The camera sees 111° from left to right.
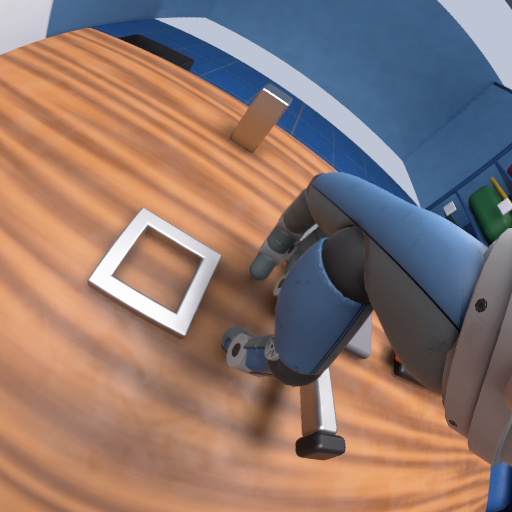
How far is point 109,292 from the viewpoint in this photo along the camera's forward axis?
196 millimetres

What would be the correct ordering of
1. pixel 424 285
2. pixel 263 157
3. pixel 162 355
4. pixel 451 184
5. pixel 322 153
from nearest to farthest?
pixel 424 285, pixel 162 355, pixel 263 157, pixel 322 153, pixel 451 184

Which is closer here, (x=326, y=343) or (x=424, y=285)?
(x=424, y=285)

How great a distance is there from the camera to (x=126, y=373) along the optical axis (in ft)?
0.604

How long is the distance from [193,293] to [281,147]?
37.5 centimetres

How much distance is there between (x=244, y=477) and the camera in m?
0.183

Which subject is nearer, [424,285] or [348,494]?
[424,285]

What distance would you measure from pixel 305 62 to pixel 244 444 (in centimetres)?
575.9

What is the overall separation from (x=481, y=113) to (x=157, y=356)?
6.007 meters

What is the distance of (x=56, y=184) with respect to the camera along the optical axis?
0.219 meters

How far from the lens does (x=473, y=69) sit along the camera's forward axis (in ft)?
9.929

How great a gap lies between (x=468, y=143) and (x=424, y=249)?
539.1 centimetres

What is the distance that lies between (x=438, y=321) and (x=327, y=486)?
28.2 cm

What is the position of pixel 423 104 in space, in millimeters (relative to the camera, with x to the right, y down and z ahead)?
(3455, -3125, 4053)

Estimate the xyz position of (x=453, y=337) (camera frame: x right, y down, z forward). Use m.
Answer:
(0.060, 0.025, 0.062)

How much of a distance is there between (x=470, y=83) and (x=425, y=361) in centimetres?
642.4

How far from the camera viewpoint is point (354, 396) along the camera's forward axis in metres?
0.294

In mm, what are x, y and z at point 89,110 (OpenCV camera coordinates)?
(-239, -209, 286)

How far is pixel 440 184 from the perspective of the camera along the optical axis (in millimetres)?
3731

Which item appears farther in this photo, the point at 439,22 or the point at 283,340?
the point at 439,22

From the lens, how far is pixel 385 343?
0.377 meters

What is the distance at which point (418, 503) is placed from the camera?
245mm

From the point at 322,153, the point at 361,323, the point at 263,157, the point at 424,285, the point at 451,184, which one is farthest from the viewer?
the point at 451,184
